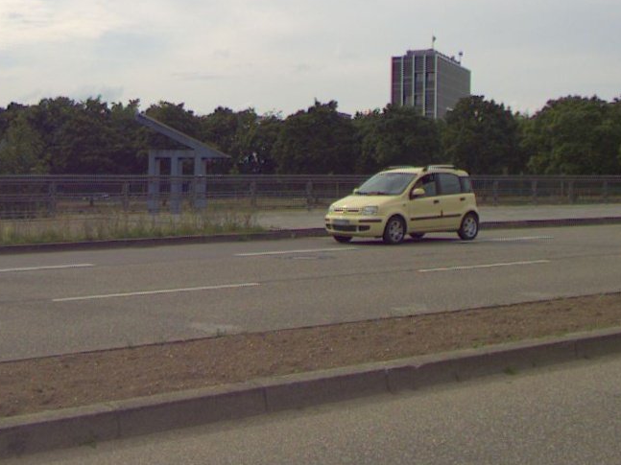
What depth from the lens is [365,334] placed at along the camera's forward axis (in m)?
7.18

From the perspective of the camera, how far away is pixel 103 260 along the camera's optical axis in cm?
1434

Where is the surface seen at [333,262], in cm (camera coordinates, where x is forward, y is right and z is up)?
(1413, 28, -40)

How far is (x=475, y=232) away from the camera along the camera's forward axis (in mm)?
21362

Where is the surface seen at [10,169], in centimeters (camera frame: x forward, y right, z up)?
(2208, -723, 141)

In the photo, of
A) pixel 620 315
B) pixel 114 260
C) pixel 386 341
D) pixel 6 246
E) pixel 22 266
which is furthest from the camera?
pixel 6 246

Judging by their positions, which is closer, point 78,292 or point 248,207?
point 78,292

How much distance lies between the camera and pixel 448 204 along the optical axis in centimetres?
2125

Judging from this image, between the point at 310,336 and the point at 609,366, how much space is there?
6.66ft

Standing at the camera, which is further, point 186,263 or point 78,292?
point 186,263

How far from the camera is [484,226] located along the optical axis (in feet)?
72.4

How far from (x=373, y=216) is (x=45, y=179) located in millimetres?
8158

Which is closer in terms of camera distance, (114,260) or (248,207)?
(114,260)

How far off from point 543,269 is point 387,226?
706cm

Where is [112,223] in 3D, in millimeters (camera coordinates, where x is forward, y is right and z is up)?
(19483, -4083, 143)

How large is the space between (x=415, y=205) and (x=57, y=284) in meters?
10.9

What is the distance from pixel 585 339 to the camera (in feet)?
26.0

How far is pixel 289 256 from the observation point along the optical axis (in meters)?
15.1

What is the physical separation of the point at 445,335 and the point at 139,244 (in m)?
11.0

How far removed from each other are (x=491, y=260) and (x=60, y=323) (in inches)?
318

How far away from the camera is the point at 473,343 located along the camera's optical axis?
708 cm

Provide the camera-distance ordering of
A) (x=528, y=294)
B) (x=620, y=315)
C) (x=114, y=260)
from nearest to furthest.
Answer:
1. (x=620, y=315)
2. (x=528, y=294)
3. (x=114, y=260)

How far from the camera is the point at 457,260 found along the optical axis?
14713 millimetres
